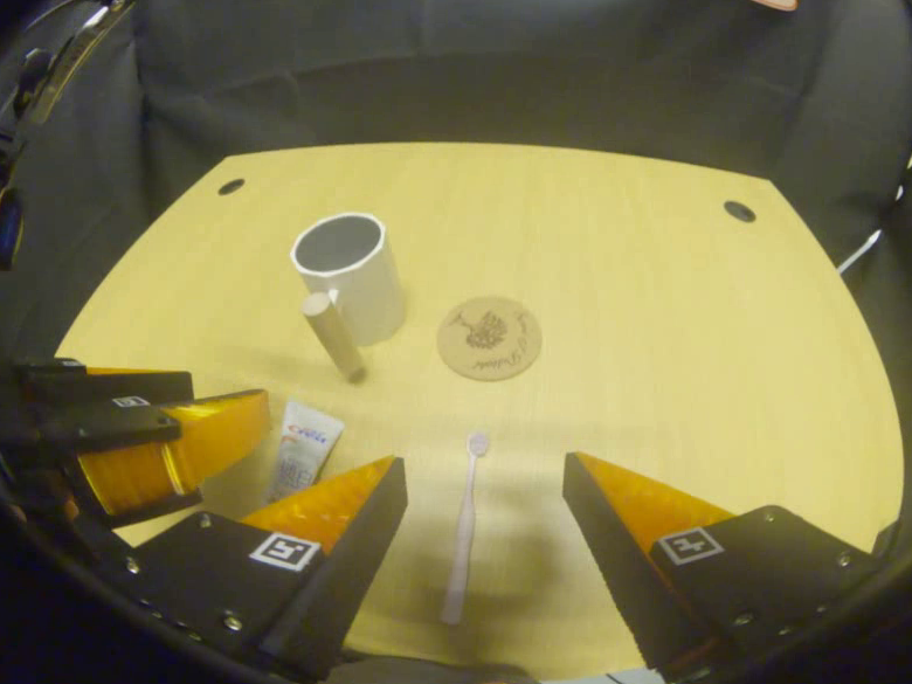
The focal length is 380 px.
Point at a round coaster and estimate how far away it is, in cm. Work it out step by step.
Location: (488, 331)
Opposite edges: (437, 339), (541, 339)
Apparent size = 541 - 437 = 104 px
True size: about 9.1 cm
Depth = focal length * true size / apparent size = 380 * 9.1 / 104 = 33.2 cm
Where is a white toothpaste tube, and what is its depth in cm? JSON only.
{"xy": [311, 430], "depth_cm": 23.2}
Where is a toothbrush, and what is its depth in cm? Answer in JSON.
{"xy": [477, 442], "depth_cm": 25.7}
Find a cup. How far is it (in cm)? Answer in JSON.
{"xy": [342, 249], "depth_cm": 32.4}
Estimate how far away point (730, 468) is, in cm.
22.3
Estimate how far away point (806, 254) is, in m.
0.41
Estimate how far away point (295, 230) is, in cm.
45.8
